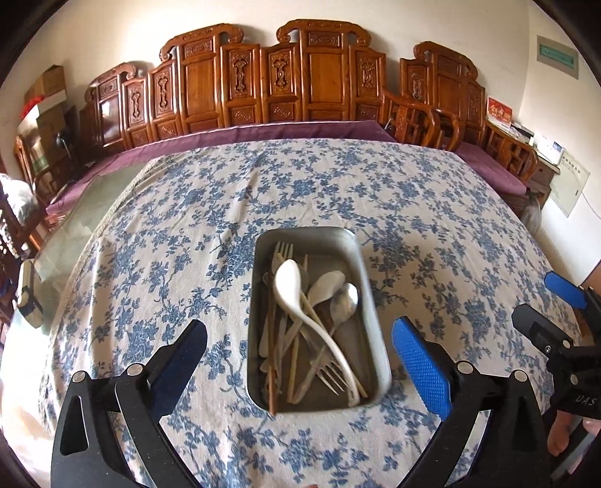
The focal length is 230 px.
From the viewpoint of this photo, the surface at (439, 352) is 3.1 in away.
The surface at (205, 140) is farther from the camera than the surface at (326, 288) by 27.5 in.
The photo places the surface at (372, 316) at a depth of 8.5 in.
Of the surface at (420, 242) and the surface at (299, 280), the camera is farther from the surface at (420, 242).
